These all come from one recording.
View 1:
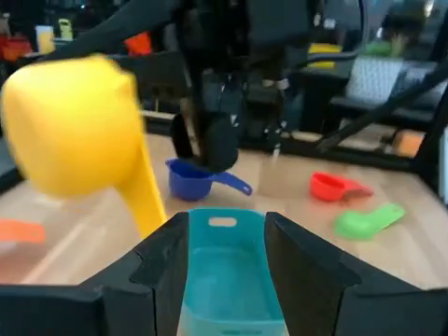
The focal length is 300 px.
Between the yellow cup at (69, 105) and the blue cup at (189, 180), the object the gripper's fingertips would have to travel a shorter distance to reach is the yellow cup.
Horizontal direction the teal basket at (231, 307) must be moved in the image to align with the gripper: left.
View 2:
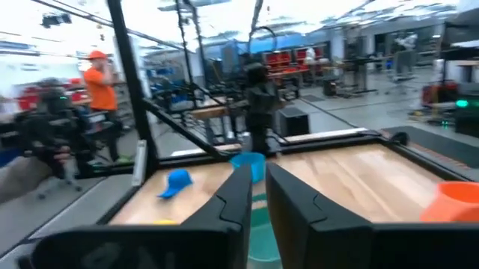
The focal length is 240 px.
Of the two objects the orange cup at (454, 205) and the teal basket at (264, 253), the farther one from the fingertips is the orange cup.
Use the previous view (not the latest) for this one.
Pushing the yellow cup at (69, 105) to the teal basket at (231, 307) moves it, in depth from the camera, farther
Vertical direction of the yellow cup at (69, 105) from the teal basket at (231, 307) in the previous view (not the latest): up
